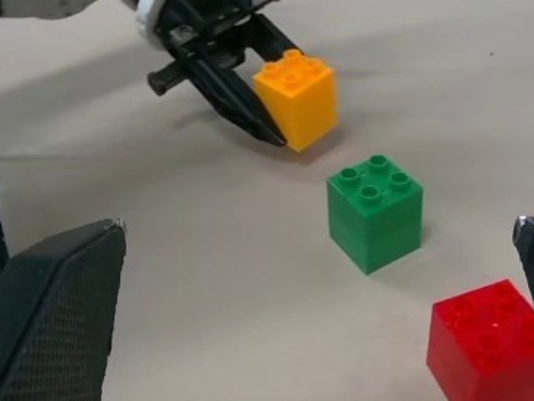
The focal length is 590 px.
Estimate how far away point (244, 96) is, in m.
0.31
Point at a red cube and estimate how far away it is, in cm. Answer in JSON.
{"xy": [486, 357], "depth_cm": 18.4}
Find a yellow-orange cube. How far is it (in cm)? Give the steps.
Location: (297, 88)
Endpoints: (280, 59), (326, 132)
Apparent size = √((326 - 280)² + (132 - 59)²) = 86 px
Actual size ≈ 4.6 cm
Depth = focal length × actual size / apparent size = 590 × 4.6 / 86 = 31.6 cm
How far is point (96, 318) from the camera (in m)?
0.08
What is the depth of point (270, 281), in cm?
26.2
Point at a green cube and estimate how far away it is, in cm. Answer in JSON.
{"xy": [376, 200], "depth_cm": 24.2}
